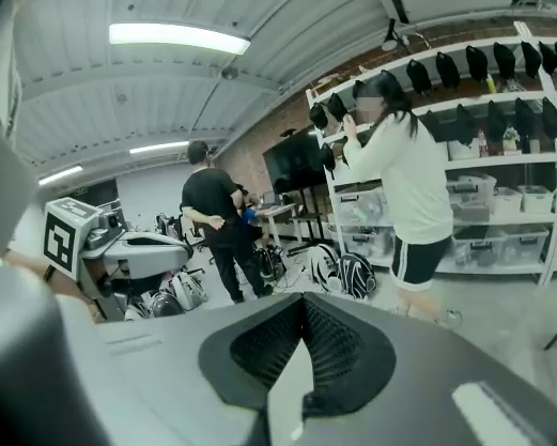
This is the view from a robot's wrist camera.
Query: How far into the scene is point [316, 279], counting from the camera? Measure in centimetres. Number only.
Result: 164.9
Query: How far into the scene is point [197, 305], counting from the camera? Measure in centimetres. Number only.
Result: 179.8
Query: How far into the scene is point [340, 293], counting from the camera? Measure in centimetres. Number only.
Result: 136.9
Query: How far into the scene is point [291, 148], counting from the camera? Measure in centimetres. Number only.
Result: 195.6
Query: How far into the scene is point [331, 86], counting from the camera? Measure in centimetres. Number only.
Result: 112.7
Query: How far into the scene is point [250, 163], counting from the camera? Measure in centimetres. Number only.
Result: 348.1
